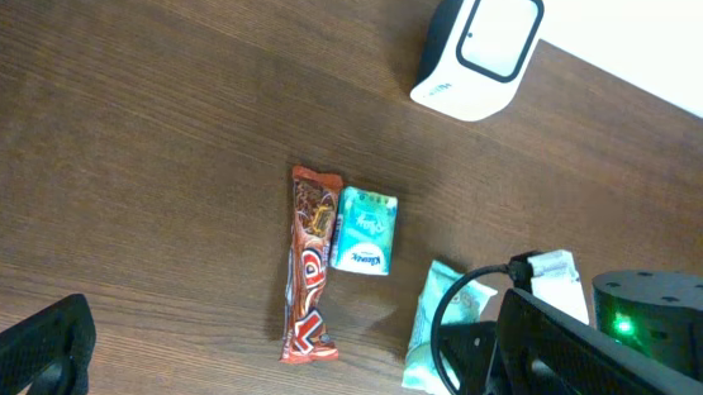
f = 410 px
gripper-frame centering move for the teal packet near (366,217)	62 mm right, then 133 mm down.
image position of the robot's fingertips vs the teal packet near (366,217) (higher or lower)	Lower.
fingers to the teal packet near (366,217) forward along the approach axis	250 mm.
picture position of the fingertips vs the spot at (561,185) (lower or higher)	Lower.
